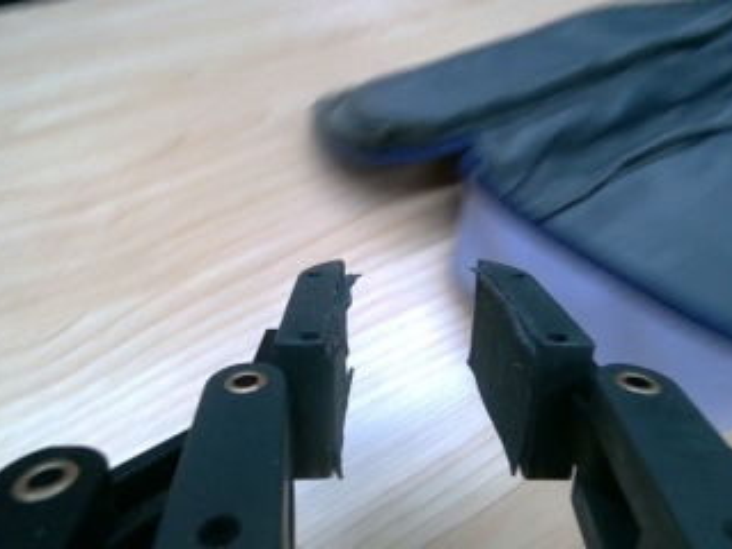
Point (14, 42) — depth in inches?
around 12.8 inches
What depth does the camera see the case located at (678, 195) at in inches?
around 7.7 inches
Which is further into the scene, point (547, 328) or point (431, 188)?
point (431, 188)
distance camera point (376, 232)
I need it in inches.
around 7.9 inches
Along the viewing direction, how far away is point (547, 110) in inches?
around 7.8 inches
Along the viewing direction, how far away is point (3, 371) in inches?
around 6.4 inches
What depth would a depth sensor at the camera report for point (419, 53) in inches?
around 11.8 inches
What's the length of the vector from the case located at (678, 195) to point (14, 42) in inches?
around 15.7 inches
